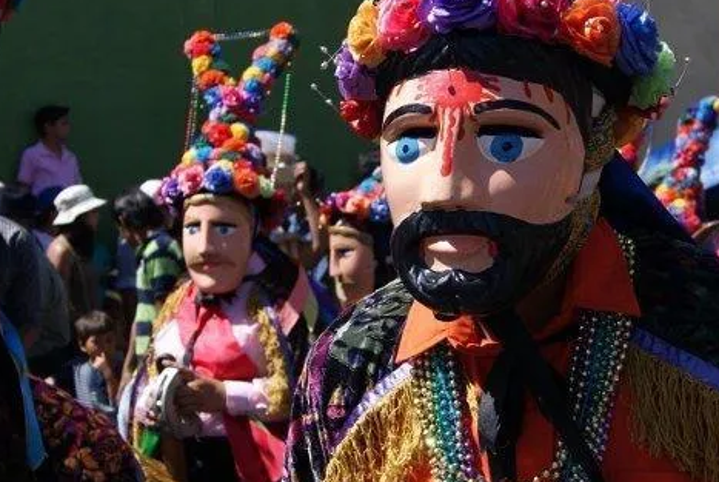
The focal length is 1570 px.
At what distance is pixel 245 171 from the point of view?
546 cm

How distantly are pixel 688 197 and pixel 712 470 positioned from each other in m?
4.52

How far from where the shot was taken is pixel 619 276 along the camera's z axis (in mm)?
2619

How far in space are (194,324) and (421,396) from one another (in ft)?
9.43

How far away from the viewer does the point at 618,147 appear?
9.10ft

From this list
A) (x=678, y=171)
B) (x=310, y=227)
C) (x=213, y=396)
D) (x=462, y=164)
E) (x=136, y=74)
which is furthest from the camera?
(x=136, y=74)

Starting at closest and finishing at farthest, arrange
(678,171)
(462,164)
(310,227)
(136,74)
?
(462,164) → (678,171) → (310,227) → (136,74)

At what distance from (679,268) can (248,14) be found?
9588 mm

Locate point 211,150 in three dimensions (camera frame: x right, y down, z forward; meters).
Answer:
(-0.52, -0.32, 5.59)

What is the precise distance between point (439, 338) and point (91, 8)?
883cm

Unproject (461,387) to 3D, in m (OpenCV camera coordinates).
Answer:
(0.17, 0.25, 2.68)

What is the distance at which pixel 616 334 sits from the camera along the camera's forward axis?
260 cm

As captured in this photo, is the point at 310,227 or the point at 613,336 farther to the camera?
the point at 310,227

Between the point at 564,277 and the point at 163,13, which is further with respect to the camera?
the point at 163,13

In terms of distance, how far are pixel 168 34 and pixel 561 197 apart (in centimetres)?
920

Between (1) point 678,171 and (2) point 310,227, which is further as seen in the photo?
(2) point 310,227

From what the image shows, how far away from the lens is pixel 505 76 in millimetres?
2535

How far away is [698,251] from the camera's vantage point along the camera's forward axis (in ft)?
8.97

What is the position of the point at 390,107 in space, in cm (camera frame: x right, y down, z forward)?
(5, -22, 262)

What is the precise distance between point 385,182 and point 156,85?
9.01 meters

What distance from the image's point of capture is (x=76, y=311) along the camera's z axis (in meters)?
8.56

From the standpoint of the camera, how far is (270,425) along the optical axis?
5.25 m

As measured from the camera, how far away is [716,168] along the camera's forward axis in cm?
858
